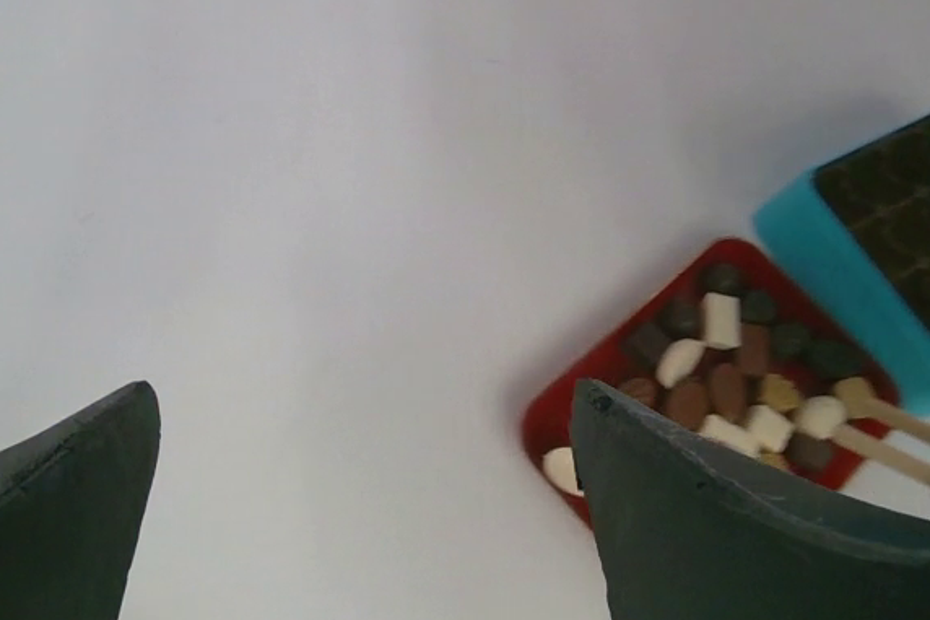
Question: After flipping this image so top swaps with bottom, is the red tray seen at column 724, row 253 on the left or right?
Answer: Right

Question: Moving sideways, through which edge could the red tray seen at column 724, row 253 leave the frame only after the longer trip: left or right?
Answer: Left

